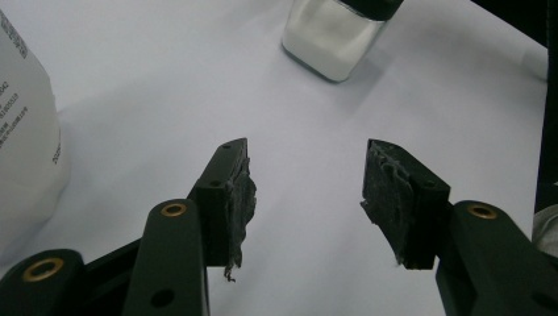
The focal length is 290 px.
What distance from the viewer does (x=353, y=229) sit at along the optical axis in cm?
18.7

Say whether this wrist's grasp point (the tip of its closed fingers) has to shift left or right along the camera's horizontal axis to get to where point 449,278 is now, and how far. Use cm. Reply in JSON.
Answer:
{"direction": "right", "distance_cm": 3.2}

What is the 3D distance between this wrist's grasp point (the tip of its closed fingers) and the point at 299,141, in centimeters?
10.1

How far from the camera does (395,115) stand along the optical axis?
0.839 feet

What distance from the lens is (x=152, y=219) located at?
6.7 centimetres

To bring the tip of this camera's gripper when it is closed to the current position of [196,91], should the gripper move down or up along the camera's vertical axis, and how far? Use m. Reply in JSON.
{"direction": "up", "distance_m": 0.051}

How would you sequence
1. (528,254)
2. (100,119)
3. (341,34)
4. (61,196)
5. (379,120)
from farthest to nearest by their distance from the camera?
1. (379,120)
2. (341,34)
3. (100,119)
4. (61,196)
5. (528,254)

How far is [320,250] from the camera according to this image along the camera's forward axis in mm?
174

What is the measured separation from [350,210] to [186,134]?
121 mm

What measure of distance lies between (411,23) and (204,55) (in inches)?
10.43

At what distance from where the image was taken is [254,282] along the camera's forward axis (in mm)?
155

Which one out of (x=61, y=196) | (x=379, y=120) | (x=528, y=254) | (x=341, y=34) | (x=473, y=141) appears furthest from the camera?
(x=473, y=141)

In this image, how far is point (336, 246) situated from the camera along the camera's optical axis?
0.178m

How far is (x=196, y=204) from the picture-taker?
73mm

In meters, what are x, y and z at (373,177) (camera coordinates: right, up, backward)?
(0.034, -0.007, -0.104)

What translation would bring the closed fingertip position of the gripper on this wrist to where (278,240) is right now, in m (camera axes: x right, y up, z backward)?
(-0.010, -0.047, -0.059)

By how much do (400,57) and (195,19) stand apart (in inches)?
8.31

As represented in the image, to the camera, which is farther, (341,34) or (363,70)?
(363,70)

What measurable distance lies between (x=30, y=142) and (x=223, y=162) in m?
0.093

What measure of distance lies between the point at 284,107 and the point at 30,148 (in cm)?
15.5

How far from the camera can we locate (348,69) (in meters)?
0.237

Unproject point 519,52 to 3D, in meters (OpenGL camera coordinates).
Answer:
(0.328, 0.145, -0.387)

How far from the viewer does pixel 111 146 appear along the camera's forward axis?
6.73 inches

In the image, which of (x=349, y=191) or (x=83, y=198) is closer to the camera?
(x=83, y=198)

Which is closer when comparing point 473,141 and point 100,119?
point 100,119

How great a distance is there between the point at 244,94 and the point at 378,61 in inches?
6.07

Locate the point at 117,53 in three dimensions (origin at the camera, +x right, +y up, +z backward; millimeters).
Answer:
(-118, 76, -207)
